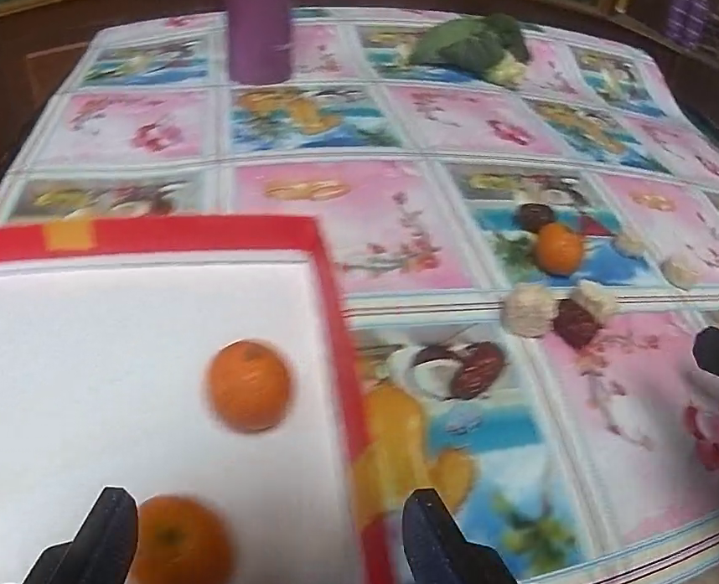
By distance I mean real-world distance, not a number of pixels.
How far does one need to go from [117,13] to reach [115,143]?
1016 millimetres

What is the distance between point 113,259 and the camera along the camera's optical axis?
24.0 centimetres

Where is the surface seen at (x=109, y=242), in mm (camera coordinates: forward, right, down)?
(234, -122, -27)

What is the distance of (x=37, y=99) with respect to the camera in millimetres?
1159

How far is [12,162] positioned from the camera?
31.3cm

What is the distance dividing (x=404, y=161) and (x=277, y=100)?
0.138 m

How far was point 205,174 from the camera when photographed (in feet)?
1.072

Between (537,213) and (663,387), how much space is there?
130mm

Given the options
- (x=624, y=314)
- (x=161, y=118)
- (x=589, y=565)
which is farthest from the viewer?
(x=161, y=118)

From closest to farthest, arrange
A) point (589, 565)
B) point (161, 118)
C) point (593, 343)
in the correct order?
1. point (589, 565)
2. point (593, 343)
3. point (161, 118)

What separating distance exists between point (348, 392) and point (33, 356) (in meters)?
0.139

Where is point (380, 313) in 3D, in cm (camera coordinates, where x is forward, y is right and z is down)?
(25.2, 1.0, 1.0)

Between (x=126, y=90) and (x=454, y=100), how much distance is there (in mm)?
303

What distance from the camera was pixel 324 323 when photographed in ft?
0.755

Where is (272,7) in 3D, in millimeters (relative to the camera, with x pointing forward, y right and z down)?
(403, -65, -253)

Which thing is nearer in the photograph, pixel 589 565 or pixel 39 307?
pixel 589 565

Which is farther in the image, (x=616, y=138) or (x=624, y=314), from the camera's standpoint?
(x=616, y=138)

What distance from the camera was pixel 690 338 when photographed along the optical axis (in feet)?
0.896

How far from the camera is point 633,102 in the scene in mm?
585

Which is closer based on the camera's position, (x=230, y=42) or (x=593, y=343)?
(x=593, y=343)

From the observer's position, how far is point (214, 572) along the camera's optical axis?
0.130m

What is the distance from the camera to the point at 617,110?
1.785 feet

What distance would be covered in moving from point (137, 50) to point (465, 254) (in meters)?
0.445
